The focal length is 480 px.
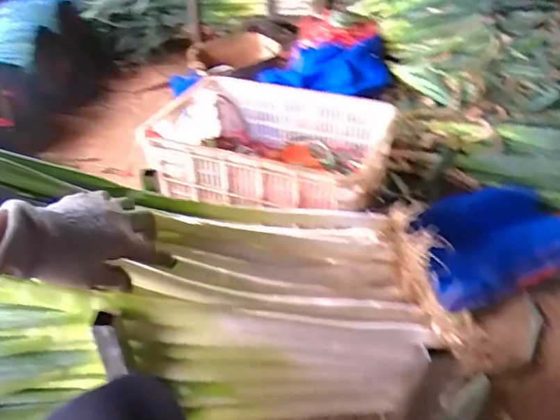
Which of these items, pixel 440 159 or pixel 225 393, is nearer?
pixel 225 393

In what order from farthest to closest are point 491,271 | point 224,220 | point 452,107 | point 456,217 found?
point 452,107
point 456,217
point 491,271
point 224,220

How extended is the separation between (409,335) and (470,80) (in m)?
1.08

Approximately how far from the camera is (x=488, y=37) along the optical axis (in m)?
1.55

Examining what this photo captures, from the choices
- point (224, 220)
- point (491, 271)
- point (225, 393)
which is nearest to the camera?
point (225, 393)

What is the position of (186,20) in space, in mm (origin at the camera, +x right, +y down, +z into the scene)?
(-421, -856, 2158)

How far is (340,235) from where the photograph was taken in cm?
74.9

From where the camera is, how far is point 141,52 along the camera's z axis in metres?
2.53

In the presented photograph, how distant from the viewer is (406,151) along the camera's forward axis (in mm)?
1312

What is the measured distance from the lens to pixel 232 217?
0.70 meters

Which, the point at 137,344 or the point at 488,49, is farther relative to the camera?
the point at 488,49

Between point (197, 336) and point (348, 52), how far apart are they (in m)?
1.36

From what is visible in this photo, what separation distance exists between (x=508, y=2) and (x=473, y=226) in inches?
38.94

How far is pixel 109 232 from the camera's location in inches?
16.54

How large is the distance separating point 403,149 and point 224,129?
1.650 ft

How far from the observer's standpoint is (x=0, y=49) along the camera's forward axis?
187.7 centimetres

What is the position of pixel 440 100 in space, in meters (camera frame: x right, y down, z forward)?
(0.498, -0.341, 1.473)

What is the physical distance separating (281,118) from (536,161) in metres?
0.68

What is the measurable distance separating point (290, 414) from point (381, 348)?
0.17 meters

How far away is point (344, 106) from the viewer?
1.17 meters

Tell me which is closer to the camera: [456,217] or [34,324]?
[34,324]

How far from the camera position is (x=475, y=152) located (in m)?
1.28

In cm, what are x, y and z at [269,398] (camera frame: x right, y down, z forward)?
(-1.3, 24.8, 62.6)
